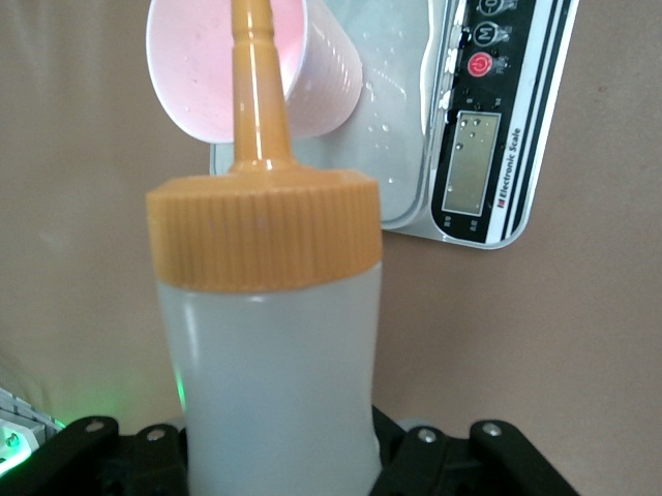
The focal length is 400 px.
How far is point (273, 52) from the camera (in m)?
0.087
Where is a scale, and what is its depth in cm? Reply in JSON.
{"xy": [449, 123], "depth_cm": 21.6}
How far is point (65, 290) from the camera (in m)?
0.426
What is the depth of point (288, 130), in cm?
8.8
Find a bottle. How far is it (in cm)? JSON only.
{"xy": [267, 247], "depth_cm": 6.9}
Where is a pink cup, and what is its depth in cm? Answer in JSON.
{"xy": [189, 35], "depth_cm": 17.2}
